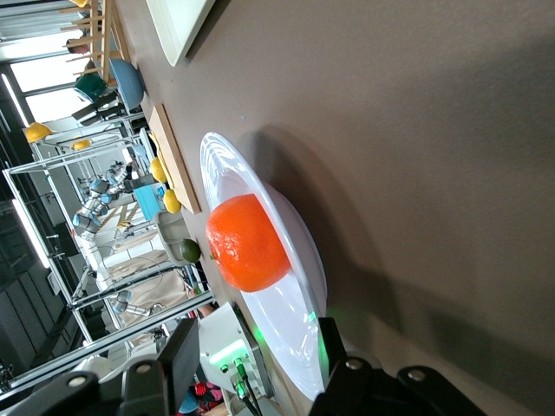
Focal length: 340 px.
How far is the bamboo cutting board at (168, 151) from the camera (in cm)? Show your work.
Physical span ≈ 24.0 cm
Opposite edges: (153, 107), (191, 213)
Span in pixels = √((191 − 153)² + (213 − 107)²) = 113 px
Depth = focal length × physical span / span in pixels = 340 × 24.0 / 113 = 72.2 cm
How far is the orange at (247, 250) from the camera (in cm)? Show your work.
Physical span ≈ 6.7 cm
Opposite edges: (223, 203), (266, 287)
Span in pixels = √((266 − 223)² + (287 − 203)²) = 94 px
Depth = focal length × physical span / span in pixels = 340 × 6.7 / 94 = 24.2 cm
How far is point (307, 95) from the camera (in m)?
0.173
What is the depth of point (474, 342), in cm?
12.7
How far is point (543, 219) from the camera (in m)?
0.088
